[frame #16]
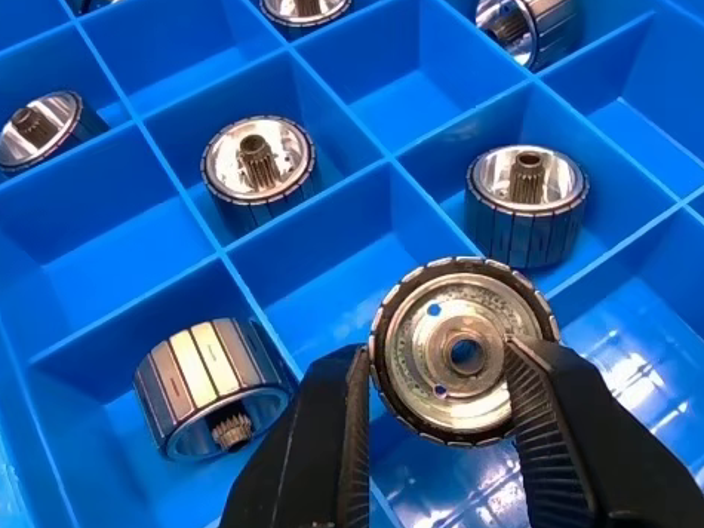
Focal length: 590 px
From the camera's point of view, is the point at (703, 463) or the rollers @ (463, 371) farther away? The point at (703, 463).
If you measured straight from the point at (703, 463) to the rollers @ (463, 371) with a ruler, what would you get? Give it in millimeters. 79 mm.
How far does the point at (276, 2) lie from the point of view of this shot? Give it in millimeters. 211 mm.
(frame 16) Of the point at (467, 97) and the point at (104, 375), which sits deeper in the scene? The point at (467, 97).
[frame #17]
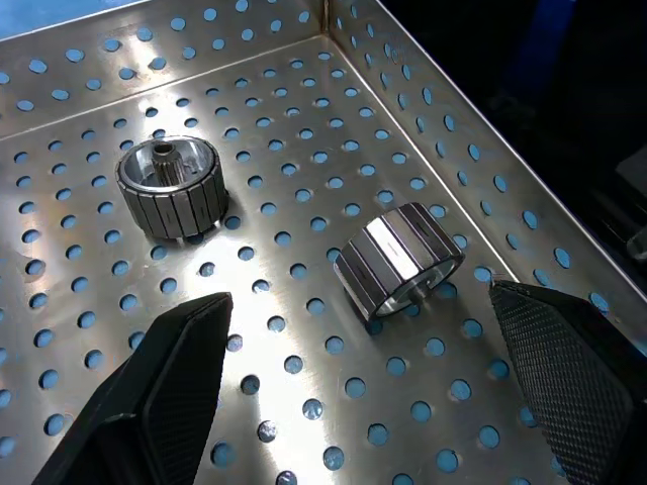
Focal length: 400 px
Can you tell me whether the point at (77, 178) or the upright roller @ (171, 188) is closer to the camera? The upright roller @ (171, 188).
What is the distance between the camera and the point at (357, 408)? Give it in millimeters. 131 mm.
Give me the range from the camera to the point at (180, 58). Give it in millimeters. 193 mm.
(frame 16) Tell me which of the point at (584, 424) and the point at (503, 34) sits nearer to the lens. The point at (584, 424).
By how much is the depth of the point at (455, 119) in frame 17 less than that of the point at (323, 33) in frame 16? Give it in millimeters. 31 mm.
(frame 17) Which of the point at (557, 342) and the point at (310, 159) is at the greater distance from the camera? The point at (310, 159).
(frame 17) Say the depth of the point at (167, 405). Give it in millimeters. 66 mm.
